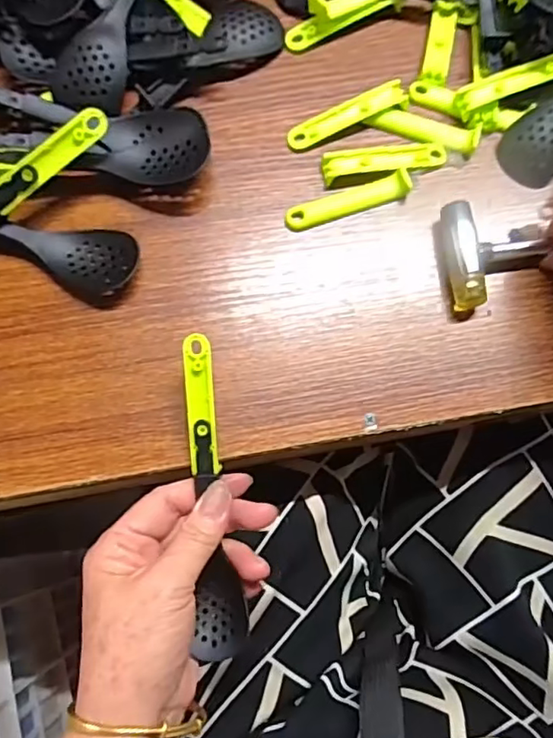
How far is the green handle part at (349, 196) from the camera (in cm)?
35.3
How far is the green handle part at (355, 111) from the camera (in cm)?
35.8
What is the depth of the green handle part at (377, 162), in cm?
35.5
